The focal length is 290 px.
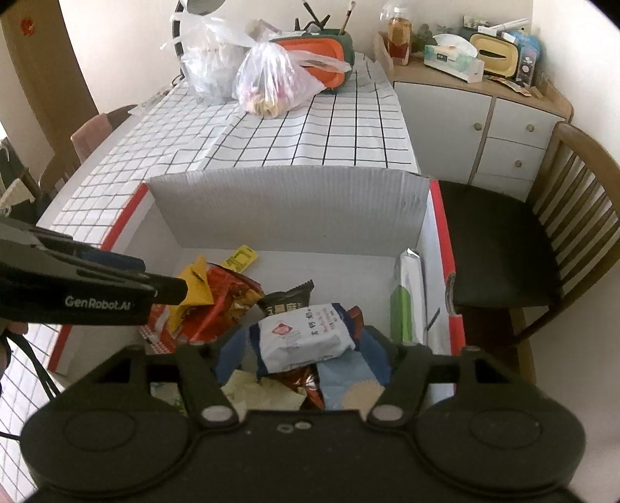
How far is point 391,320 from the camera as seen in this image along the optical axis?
0.794 feet

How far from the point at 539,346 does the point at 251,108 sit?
1.122 metres

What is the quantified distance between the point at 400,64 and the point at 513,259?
0.619 meters

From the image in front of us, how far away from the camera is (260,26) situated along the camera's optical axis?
51.5cm

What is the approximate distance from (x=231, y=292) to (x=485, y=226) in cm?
75.2

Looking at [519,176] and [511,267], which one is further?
[519,176]

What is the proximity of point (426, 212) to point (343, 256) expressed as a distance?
102mm

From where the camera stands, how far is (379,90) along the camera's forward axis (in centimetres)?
56.0

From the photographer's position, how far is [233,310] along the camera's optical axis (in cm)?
24.0

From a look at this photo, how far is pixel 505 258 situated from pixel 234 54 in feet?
2.760

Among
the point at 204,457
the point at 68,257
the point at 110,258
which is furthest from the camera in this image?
the point at 110,258

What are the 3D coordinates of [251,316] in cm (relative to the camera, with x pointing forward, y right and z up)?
(25.9, -4.8, -4.9)

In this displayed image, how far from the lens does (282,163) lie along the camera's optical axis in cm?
41.7

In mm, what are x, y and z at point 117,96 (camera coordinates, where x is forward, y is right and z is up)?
(931, -839, 748)

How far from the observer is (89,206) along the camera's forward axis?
43.3cm

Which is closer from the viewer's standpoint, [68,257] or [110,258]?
[68,257]

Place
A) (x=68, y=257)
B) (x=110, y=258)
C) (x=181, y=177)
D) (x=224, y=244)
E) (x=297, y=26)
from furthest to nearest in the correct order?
(x=297, y=26)
(x=224, y=244)
(x=181, y=177)
(x=110, y=258)
(x=68, y=257)

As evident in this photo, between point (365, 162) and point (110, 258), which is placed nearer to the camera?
point (110, 258)

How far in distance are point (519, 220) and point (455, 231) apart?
26.4 centimetres

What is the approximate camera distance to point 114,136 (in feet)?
2.074

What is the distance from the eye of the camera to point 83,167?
21.69 inches

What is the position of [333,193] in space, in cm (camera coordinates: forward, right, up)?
(24.1, 2.5, 5.9)

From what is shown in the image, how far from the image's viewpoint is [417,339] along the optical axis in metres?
0.193
